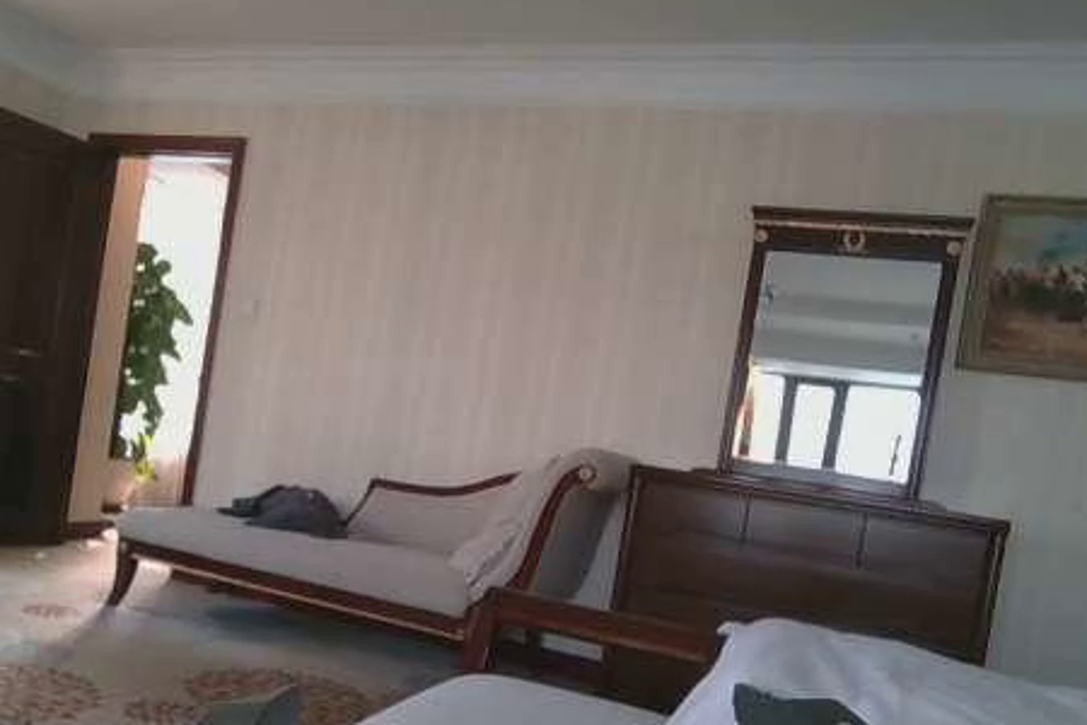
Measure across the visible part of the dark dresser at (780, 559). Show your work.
True span ≈ 115.0 cm
Edges: (624, 536), (997, 591)
Span in the image = √((997 - 624)² + (591 - 536)²) = 377 px
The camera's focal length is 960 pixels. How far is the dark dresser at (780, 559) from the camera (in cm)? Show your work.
Distance = focal length × true span / span in the image = 960 × 115.0 / 377 = 292.8 cm
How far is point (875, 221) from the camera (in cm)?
337.7
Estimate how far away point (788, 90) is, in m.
3.566
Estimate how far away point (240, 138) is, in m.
4.431
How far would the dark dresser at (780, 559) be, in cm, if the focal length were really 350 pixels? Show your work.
Distance = focal length × true span / span in the image = 350 × 115.0 / 377 = 106.8 cm
